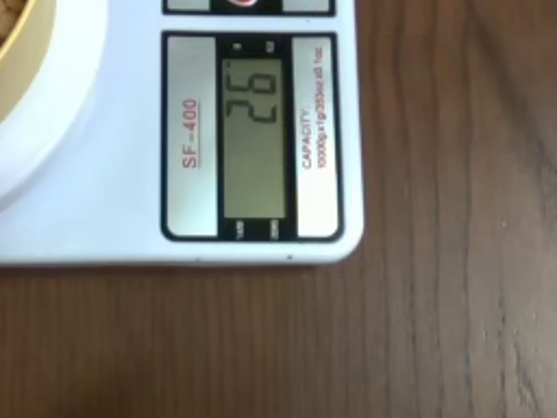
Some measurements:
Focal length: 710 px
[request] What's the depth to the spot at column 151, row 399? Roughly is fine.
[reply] Approximately 0.22 m.
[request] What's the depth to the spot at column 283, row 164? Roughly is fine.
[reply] Approximately 0.22 m.
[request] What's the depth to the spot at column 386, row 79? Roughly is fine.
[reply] Approximately 0.25 m.
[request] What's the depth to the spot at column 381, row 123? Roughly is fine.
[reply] Approximately 0.24 m.
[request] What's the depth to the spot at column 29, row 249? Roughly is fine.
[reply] Approximately 0.21 m.
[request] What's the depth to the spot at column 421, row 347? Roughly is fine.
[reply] Approximately 0.23 m.
